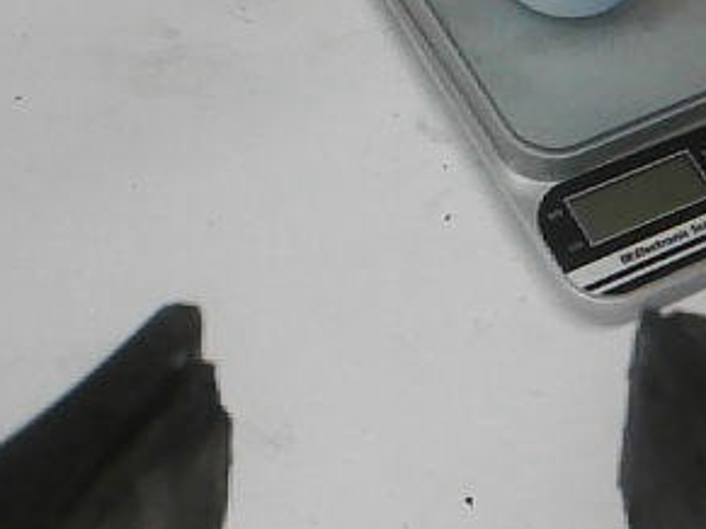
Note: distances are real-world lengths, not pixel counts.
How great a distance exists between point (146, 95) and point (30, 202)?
0.06 meters

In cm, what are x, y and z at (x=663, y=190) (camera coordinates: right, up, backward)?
(11.2, 2.6, -42.4)

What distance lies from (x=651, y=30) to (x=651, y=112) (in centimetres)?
3.8

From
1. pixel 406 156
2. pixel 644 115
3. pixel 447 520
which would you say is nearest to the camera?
pixel 447 520

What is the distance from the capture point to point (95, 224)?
442 mm

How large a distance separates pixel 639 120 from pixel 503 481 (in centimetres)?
13.6

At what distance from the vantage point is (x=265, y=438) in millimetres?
405

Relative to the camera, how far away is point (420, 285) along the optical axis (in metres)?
0.43

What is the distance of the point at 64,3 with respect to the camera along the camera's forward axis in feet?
1.61

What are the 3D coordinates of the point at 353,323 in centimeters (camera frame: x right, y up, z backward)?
(0.0, -2.1, -42.4)

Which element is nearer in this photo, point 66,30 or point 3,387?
point 3,387

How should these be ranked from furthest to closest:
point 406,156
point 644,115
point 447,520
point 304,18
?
point 304,18, point 406,156, point 644,115, point 447,520

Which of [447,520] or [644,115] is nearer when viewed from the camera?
[447,520]

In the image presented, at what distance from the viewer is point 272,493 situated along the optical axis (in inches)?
15.60

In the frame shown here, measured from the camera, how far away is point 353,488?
15.60 inches

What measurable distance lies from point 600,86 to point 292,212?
123 mm

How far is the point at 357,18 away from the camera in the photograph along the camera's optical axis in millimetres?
490

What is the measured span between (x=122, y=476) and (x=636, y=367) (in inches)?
2.08

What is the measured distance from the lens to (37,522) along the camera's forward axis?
0.08 meters

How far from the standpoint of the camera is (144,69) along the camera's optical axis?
1.562 feet

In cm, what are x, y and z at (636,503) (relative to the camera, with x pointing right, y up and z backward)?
(2.8, -2.3, -12.0)
